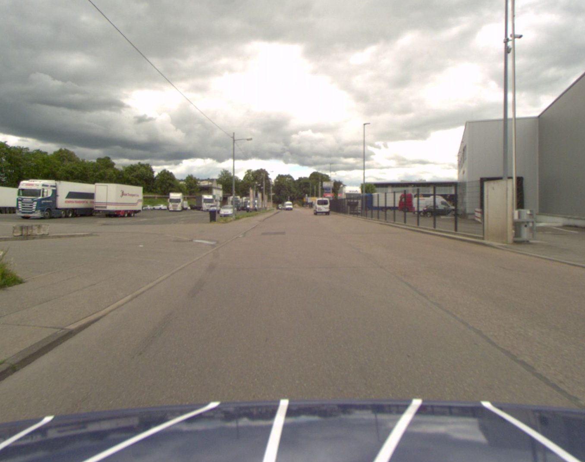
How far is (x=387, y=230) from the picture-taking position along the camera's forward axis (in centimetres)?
2237

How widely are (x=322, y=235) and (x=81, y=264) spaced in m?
11.7

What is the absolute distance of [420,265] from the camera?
10.2m

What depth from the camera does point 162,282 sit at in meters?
8.54

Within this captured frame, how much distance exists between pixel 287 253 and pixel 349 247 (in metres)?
2.51

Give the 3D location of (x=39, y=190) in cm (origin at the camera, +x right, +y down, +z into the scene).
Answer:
(-2483, -406, 3781)

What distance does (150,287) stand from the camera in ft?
26.2

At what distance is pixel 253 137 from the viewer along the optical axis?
36089 mm

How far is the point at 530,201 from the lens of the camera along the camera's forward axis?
36.7m

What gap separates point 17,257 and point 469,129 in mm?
38117

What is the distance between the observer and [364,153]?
3950 centimetres

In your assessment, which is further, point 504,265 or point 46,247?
point 46,247

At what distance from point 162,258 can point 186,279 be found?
3620 millimetres

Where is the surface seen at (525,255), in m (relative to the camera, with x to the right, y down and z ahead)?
(6.50, 0.65, 11.18)

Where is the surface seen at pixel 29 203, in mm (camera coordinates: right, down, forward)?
(-25604, -2756, 37549)

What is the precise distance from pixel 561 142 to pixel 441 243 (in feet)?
71.0

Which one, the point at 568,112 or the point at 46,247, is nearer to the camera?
the point at 46,247

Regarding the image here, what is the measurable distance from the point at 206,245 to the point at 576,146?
25.0m

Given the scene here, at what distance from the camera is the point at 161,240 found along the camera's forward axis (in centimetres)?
1748

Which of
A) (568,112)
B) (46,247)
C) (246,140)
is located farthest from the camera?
(246,140)

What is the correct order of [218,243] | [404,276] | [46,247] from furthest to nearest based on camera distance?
[218,243] > [46,247] > [404,276]

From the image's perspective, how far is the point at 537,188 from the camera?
119 ft

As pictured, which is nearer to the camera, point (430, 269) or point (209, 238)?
point (430, 269)
